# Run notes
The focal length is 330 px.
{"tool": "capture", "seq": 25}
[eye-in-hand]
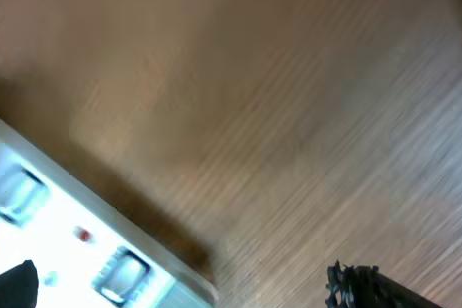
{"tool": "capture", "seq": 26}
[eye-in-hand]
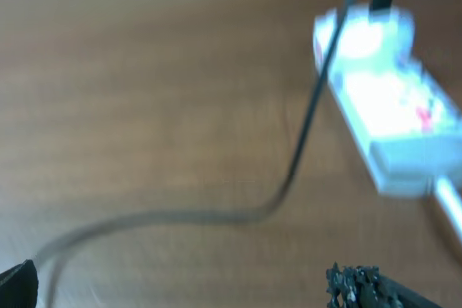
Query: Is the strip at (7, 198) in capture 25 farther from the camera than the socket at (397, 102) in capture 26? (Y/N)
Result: N.
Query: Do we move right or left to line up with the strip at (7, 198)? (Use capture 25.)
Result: Left.
